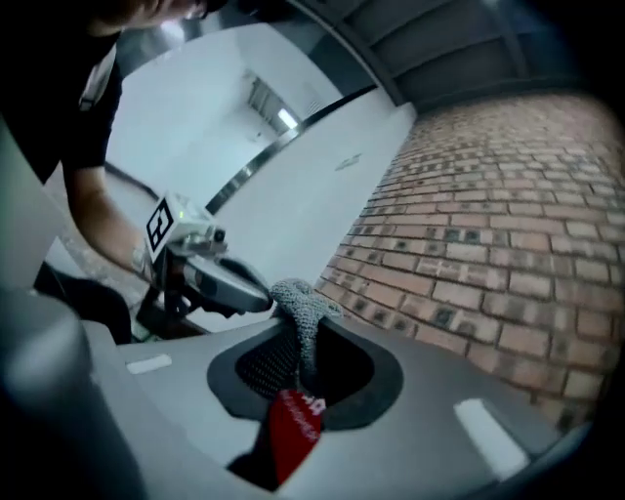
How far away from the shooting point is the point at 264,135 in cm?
296.0

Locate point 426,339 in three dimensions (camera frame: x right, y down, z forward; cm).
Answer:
(25.3, 20.9, 24.3)

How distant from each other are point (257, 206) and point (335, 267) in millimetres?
431

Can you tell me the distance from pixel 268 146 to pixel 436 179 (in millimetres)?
785

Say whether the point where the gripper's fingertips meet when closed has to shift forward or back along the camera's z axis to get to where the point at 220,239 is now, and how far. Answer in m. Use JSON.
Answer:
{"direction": "forward", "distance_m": 0.084}

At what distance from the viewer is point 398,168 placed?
0.742 meters

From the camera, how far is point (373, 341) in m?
0.063

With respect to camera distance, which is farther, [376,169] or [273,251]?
[376,169]

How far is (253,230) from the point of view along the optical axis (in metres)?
0.614

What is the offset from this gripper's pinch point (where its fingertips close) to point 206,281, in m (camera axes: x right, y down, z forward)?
(-0.102, -0.014, 0.027)

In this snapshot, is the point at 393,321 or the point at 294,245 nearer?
the point at 393,321

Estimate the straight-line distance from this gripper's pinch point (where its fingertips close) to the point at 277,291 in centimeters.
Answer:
2.5

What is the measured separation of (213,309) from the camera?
0.175 meters

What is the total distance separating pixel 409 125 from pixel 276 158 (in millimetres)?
1389

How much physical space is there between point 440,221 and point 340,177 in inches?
20.79

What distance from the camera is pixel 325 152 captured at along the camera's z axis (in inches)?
29.33

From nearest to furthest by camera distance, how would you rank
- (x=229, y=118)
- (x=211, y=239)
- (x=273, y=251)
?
(x=211, y=239) → (x=273, y=251) → (x=229, y=118)

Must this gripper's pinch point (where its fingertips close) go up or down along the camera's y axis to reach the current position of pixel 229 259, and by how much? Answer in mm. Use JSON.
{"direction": "up", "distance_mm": 32}

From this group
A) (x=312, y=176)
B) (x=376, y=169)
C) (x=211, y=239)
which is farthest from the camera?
(x=376, y=169)

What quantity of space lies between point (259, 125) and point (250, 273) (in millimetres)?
4145

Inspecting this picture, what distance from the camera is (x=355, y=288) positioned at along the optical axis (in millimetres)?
473

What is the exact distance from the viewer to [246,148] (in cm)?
278.9

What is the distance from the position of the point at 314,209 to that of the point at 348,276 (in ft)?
1.150

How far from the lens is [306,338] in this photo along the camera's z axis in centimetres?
9.4

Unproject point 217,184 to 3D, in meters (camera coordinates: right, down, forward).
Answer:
(-1.863, -1.202, 2.529)

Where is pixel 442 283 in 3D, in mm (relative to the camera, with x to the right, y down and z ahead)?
(326, 97, 288)

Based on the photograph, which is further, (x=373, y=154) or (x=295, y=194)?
(x=373, y=154)
